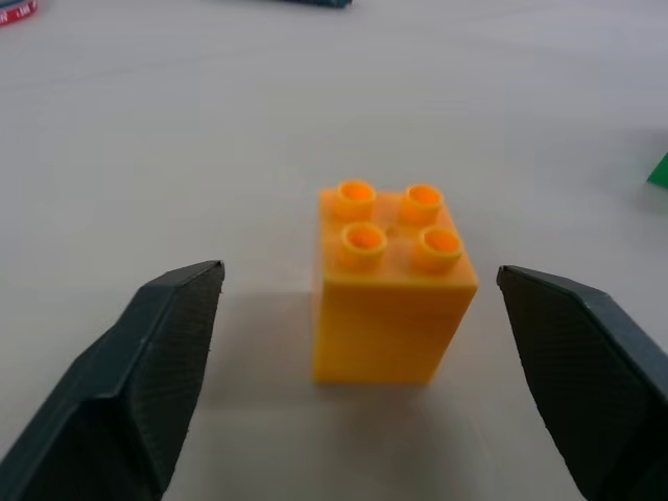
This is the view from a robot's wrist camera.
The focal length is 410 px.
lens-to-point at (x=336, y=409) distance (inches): 4
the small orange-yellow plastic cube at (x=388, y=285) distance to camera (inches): 3
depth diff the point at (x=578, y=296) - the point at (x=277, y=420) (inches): -1
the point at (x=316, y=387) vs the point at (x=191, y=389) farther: point at (x=316, y=387)
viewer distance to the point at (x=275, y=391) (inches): 4
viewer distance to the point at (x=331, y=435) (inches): 4
